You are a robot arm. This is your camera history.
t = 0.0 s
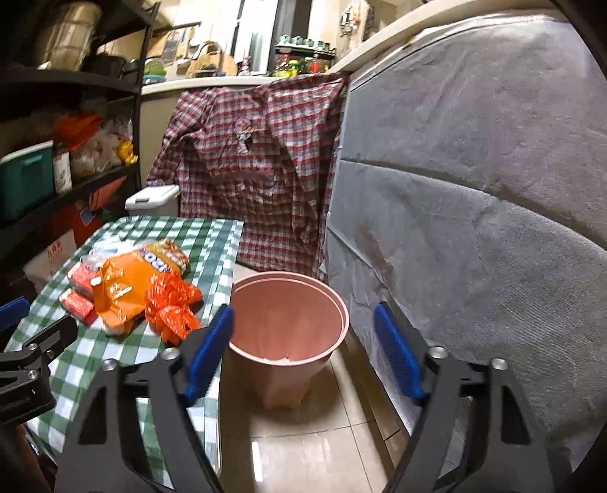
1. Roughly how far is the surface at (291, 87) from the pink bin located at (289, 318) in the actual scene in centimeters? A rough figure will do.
Around 70 cm, point to point.
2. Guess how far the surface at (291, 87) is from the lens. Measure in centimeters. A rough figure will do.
Roughly 63 cm from the viewpoint.
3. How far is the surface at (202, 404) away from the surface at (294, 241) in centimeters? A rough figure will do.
Straight line: 71 cm.
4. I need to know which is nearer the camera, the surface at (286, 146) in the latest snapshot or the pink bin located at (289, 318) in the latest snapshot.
The nearer one is the pink bin located at (289, 318) in the latest snapshot.
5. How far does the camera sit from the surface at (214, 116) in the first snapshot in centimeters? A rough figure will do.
About 80 cm.
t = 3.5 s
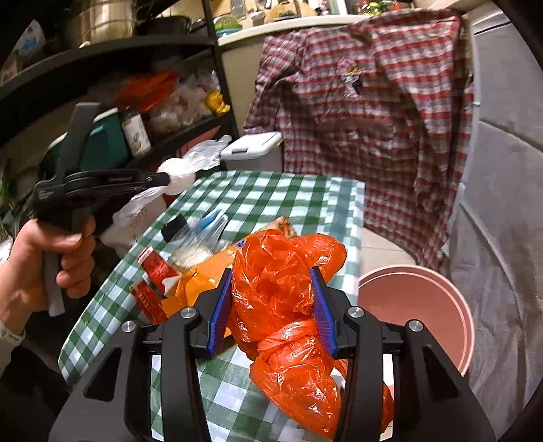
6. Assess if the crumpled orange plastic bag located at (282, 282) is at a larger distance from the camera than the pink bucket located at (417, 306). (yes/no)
No.
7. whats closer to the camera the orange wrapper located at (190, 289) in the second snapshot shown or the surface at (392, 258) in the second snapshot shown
I'd say the orange wrapper located at (190, 289) in the second snapshot shown.
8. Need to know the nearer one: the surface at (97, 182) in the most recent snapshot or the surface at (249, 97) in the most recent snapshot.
The surface at (97, 182) in the most recent snapshot is the nearer one.
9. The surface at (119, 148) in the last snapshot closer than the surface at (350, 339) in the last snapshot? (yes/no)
No.
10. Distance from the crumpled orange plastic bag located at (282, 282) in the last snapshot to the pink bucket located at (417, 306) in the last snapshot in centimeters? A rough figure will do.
approx 37 cm
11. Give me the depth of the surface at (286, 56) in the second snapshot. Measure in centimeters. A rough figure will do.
That's 59 cm.
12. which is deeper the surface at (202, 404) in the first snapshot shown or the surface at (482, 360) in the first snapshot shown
The surface at (202, 404) in the first snapshot shown.
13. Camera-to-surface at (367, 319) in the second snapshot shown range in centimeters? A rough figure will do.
The surface at (367, 319) in the second snapshot shown sits about 7 cm away.
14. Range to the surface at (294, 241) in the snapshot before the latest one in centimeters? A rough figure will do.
Close to 88 cm.
